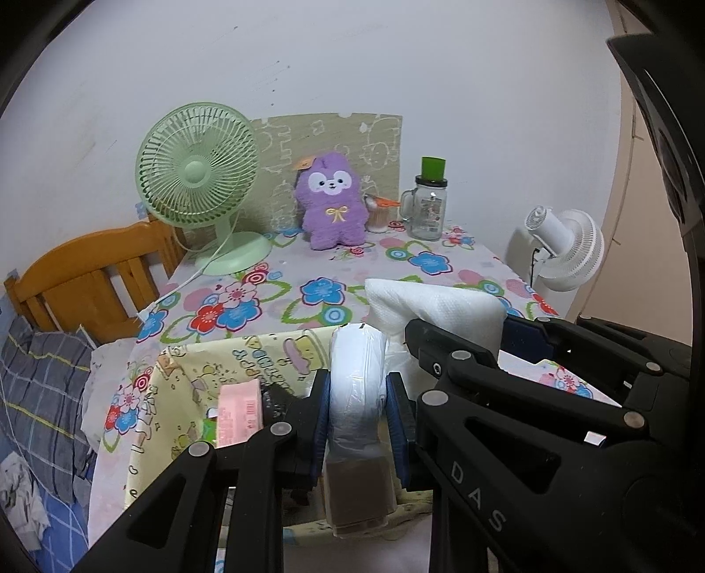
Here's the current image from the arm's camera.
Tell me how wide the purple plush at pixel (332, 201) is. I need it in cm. About 13.4 centimeters, judging by the image.
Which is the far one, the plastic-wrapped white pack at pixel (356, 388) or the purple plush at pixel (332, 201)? The purple plush lies farther out.
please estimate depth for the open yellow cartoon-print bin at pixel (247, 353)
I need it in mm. I'd estimate 214 millimeters.
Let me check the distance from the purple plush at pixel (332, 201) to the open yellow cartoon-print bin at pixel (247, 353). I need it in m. The distance is about 0.408 meters.
